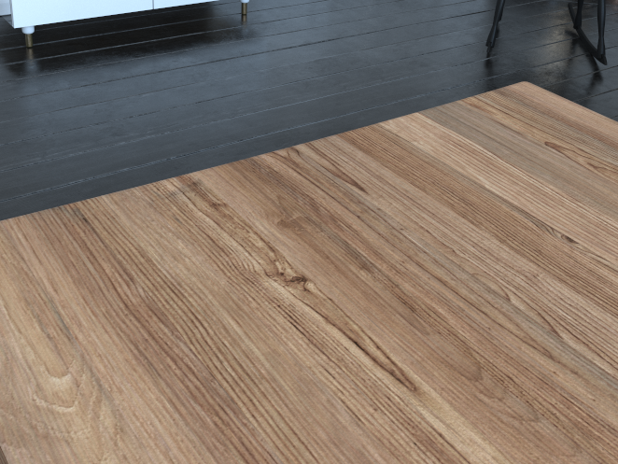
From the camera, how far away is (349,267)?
953 millimetres

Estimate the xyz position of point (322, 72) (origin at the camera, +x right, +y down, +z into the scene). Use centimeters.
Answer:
(5, -65, 335)

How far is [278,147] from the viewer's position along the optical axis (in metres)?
2.75

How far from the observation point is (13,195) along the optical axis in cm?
242

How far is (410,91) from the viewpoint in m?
3.21

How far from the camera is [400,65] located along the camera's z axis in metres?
3.45

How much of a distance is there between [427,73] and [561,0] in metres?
1.54

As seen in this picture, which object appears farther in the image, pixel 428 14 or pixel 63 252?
pixel 428 14

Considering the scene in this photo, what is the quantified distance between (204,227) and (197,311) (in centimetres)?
16

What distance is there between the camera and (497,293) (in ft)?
3.03

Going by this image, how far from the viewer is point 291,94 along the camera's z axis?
10.3 ft

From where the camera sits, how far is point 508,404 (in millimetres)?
784

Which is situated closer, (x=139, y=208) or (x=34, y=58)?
(x=139, y=208)

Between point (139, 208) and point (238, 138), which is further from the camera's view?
point (238, 138)

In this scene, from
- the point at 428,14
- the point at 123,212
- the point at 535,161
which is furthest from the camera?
the point at 428,14

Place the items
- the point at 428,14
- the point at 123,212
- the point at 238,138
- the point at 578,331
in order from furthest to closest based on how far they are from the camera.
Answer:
the point at 428,14, the point at 238,138, the point at 123,212, the point at 578,331

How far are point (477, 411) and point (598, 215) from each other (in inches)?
16.3

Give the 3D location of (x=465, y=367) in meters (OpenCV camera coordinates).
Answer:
(0.15, 0.13, 0.82)

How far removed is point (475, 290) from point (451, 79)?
2546 mm

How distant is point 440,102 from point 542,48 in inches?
35.8

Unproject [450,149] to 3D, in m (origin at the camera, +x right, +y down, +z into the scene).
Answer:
(0.21, -0.12, 1.21)

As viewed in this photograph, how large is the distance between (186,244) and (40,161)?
5.83 ft

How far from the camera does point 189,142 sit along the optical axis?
275 centimetres
